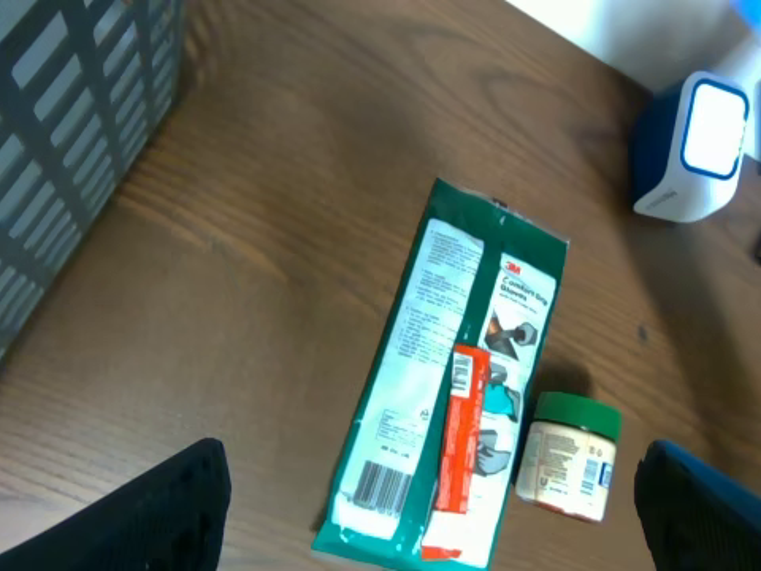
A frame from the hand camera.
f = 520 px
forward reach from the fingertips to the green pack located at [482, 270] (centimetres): 32.3
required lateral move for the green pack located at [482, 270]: right
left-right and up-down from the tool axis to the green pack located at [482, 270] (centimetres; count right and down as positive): (4.5, 10.7)
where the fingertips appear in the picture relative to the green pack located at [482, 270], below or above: below
